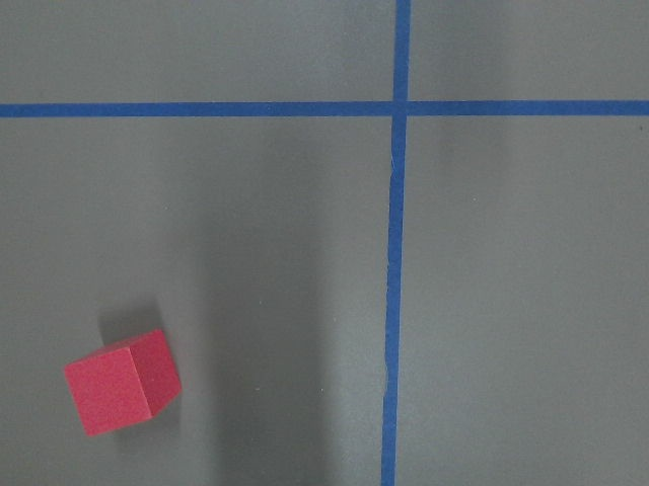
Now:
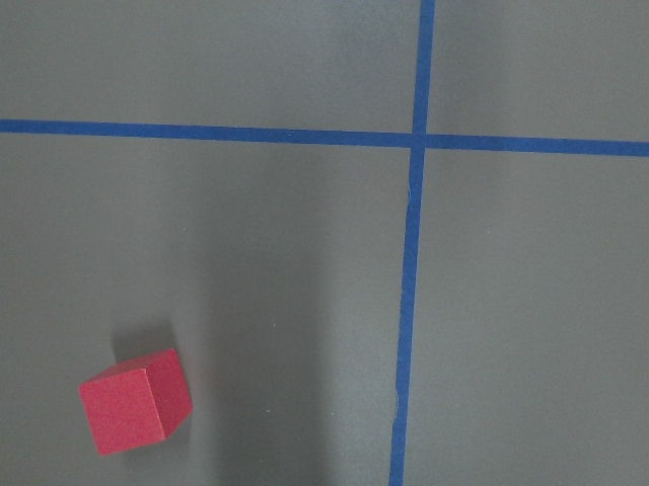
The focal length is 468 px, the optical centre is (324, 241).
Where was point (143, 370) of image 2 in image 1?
[127, 349]
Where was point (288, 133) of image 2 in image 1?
[267, 106]
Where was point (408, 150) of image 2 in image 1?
[389, 118]
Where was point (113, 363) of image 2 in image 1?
[100, 346]
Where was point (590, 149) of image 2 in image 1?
[576, 110]
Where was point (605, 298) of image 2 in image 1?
[597, 262]
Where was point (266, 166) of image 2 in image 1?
[246, 141]
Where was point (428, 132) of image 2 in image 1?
[409, 99]
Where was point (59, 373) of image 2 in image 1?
[47, 357]
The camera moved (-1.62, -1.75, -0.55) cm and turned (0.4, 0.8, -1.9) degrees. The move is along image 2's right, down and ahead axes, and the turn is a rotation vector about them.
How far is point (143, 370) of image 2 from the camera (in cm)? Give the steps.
In image 1: (127, 349)
Lens distortion: small
Corrected for the turn = (127, 349) rotated by (-0.4, -0.8, 1.9) degrees = (115, 346)
Disparity in x = 115 - 143 = -28 px
Pixels from centre = 115 - 324 = -209 px
Depth = (focal length * move right - pixels from centre * move ahead) / disparity = (468 * (-1.62) - (-209) * (-0.55)) / (-28) = (-758.16 - 114.95) / (-28) = -873.11 / (-28) = 31.2 cm
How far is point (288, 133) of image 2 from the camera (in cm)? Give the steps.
In image 1: (267, 106)
Lens distortion: small
Corrected for the turn = (267, 106) rotated by (-0.4, -0.8, 1.9) degrees = (265, 107)
Disparity in y = 107 - 133 = -26 px
Pixels from centre = 107 - 241 = -134 px
Depth = (focal length * move down - pixels from centre * move ahead) / disparity = (468 * (-1.75) - (-134) * (-0.55)) / (-26) = (-819 - 73.7) / (-26) = -892.7 / (-26) = 34.3 cm
